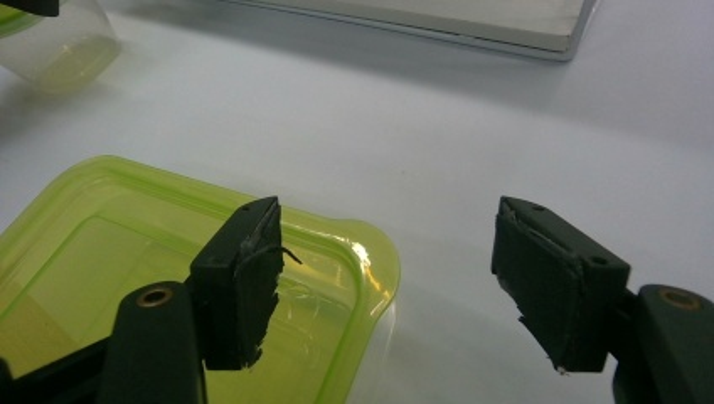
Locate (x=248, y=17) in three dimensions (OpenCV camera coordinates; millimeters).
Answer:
(-87, -148, 293)

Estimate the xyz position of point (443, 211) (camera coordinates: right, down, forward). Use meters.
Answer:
(0.040, 0.004, 0.168)

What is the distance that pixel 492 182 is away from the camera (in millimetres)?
170

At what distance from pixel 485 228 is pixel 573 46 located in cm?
11.9

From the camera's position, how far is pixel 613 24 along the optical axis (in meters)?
0.210

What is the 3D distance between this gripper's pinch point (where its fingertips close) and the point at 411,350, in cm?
5.9

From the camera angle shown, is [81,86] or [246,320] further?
[81,86]

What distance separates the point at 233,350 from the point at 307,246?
99mm

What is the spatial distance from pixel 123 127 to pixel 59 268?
0.339 feet

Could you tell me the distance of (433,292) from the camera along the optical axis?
0.150m

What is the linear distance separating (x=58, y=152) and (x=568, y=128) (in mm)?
318

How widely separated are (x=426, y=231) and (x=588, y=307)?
97 mm

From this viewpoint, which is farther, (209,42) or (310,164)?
(209,42)

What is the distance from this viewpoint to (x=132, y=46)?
30.8 centimetres

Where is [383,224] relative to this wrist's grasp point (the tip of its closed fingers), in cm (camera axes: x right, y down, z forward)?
(0.4, 0.4, 5.8)

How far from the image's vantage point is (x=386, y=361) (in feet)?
0.458

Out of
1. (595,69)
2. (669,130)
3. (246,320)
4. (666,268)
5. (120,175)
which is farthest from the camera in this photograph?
(120,175)

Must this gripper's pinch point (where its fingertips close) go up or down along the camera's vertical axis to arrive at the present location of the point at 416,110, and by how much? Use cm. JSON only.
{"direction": "up", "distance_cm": 5.7}

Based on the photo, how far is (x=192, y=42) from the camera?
0.954 feet

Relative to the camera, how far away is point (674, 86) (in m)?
0.180

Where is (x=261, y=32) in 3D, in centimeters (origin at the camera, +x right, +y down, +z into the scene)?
(-7.2, -12.8, 27.7)

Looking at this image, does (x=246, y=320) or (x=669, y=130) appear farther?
(x=669, y=130)

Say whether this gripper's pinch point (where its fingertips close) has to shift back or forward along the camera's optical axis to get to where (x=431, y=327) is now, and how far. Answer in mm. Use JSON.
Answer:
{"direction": "forward", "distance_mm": 30}

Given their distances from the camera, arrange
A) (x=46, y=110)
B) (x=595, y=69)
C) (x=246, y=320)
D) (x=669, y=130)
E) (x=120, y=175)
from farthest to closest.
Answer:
(x=46, y=110), (x=120, y=175), (x=595, y=69), (x=669, y=130), (x=246, y=320)

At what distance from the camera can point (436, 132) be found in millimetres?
193

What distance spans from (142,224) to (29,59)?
0.561ft

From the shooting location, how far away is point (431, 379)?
0.437 ft
